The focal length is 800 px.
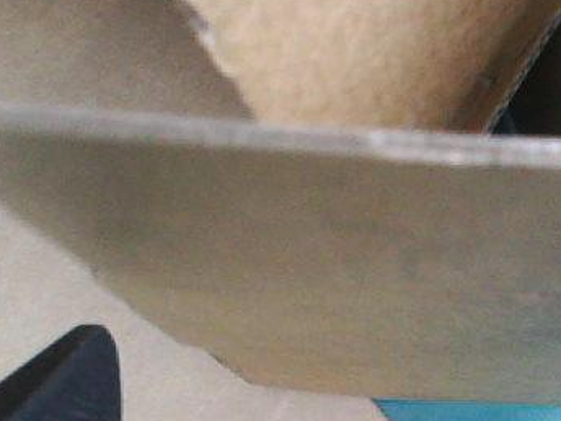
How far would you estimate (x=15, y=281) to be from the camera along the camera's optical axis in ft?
0.873

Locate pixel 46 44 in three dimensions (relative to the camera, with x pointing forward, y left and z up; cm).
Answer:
(28.5, 8.0, 5.7)

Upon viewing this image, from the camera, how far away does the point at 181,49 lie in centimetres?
27.5

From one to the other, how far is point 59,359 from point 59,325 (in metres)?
0.158

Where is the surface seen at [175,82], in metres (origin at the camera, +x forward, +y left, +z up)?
(0.272, 0.035, 0.043)

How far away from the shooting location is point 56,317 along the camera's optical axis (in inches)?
10.26

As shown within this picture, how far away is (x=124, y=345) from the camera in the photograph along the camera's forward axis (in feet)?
0.835

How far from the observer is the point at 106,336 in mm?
118

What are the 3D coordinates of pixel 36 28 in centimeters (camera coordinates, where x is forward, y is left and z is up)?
(28.7, 8.4, 6.4)

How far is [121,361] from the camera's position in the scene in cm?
25.3

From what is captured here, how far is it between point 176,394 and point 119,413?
0.408 ft

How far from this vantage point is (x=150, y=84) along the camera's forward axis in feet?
0.898

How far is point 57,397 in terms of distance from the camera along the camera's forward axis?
0.333ft

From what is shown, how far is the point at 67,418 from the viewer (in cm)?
10.5
